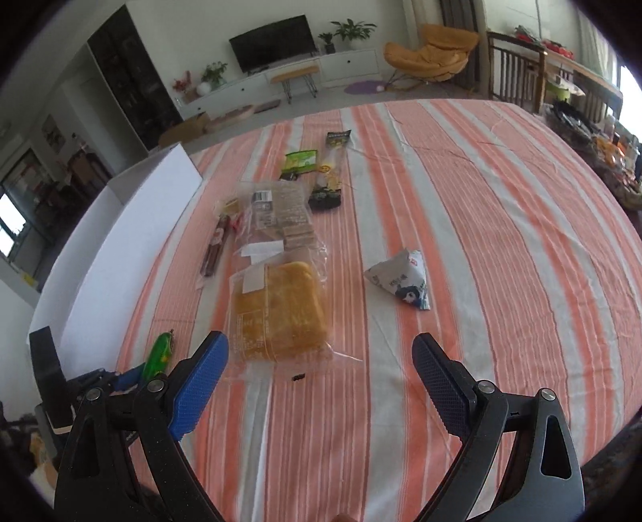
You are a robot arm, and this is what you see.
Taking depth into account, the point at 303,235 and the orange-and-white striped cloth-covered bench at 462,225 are 182 millimetres apart.
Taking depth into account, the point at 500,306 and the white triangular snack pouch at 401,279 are 105 millimetres apart.
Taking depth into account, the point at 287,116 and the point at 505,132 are 2059 millimetres apart.
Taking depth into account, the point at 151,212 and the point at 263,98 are 2679 millimetres apart.
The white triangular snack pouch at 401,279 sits 196 millimetres from the camera.
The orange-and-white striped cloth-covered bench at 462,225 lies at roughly 245 millimetres from the camera.
